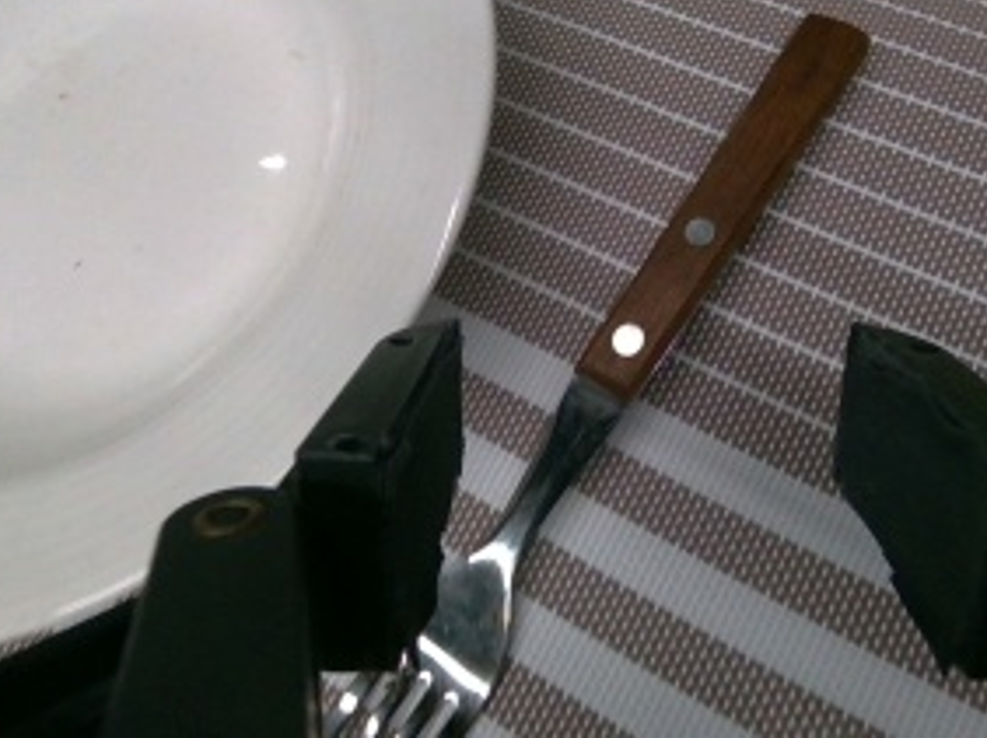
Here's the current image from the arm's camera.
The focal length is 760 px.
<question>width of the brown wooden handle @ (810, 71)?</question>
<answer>1.5 centimeters</answer>
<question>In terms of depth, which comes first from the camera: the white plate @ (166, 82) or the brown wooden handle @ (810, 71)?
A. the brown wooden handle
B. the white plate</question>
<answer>A. the brown wooden handle</answer>
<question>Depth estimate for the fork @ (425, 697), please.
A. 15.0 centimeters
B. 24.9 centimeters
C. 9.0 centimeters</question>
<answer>A. 15.0 centimeters</answer>
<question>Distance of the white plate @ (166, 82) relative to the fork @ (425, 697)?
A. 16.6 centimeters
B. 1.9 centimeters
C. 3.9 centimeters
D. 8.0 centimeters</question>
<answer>A. 16.6 centimeters</answer>
